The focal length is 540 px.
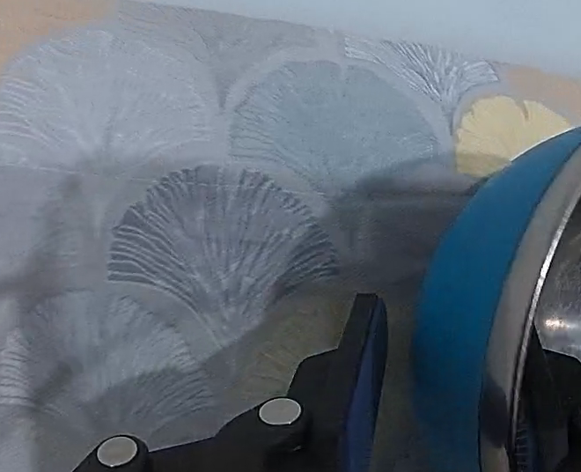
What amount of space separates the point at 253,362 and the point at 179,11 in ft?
0.310

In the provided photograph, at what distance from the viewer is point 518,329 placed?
0.272 feet

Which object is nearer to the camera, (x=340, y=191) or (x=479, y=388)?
(x=479, y=388)

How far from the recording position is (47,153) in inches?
5.01

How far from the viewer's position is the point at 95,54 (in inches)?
5.19

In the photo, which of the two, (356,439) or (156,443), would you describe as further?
(156,443)

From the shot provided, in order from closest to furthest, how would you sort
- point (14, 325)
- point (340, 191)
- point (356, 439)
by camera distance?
point (356, 439) < point (14, 325) < point (340, 191)

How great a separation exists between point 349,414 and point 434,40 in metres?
0.132

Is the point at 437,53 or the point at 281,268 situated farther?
the point at 437,53

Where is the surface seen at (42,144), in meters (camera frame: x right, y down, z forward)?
(-0.065, -0.021, 0.127)

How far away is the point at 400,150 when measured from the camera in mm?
150

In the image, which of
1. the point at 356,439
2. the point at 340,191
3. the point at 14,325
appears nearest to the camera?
the point at 356,439

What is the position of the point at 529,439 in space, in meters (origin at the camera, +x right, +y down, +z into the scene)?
(0.036, 0.034, 0.076)

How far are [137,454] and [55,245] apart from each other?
65 millimetres

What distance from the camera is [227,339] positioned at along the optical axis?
0.134 m

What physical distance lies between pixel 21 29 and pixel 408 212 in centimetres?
12.0

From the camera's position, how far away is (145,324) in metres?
0.130

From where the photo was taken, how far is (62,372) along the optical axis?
123 mm

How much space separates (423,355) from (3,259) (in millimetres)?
102

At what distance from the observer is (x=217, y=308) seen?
0.134 m

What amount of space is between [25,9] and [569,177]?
0.141 metres

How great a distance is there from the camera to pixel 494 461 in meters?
0.084

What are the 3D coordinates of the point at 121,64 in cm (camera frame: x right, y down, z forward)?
(-4.7, -4.3, 13.3)
